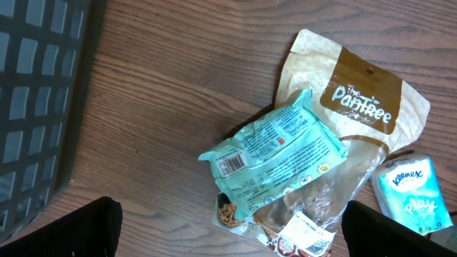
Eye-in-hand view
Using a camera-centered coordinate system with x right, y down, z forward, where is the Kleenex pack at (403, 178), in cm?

(16.8, 4.8, 22.1)

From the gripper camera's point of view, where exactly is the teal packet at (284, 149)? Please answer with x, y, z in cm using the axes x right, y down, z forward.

(5.1, 1.9, 21.4)

